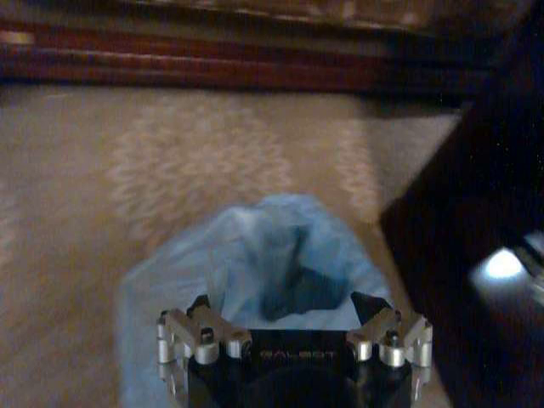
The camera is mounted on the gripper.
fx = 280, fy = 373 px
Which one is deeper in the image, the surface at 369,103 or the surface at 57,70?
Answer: The surface at 369,103, it's more distant.
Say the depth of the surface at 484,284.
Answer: Somewhere near 56.3 cm.
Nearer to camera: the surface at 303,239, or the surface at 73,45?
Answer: The closer one is the surface at 303,239.
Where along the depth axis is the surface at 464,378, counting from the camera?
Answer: Roughly 57.6 cm.
